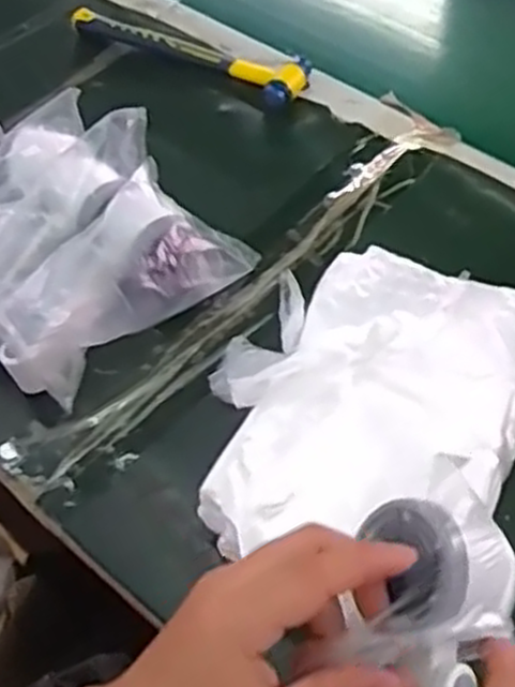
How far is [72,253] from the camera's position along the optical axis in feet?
1.853

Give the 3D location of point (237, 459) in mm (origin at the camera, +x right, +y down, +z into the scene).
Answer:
(-10, 65, 470)

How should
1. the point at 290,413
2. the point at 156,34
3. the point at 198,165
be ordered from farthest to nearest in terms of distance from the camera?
the point at 156,34
the point at 198,165
the point at 290,413

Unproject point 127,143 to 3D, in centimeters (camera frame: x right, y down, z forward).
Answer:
(-9.3, -14.9, 60.9)

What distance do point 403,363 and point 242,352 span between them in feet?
0.403

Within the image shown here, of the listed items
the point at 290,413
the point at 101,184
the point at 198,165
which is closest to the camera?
the point at 290,413

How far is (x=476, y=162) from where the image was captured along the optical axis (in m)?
0.658

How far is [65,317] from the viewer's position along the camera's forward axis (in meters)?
0.523

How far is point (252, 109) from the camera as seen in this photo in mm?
721

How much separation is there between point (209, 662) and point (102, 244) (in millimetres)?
330

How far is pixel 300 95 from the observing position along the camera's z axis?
0.730 metres

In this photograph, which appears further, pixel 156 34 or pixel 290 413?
pixel 156 34

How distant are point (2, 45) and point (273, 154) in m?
0.313

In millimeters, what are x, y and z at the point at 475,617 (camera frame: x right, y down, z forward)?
(90, 111, 328)

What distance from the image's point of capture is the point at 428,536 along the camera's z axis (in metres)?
0.341

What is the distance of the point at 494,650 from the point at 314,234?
0.357m

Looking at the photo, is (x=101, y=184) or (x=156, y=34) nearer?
(x=101, y=184)

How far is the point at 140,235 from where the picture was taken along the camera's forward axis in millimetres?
574

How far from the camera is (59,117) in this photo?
2.068 ft

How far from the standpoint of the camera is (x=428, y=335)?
19.87 inches

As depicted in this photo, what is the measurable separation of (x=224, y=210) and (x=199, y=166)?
0.177 feet

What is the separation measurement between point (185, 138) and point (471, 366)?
34.8cm
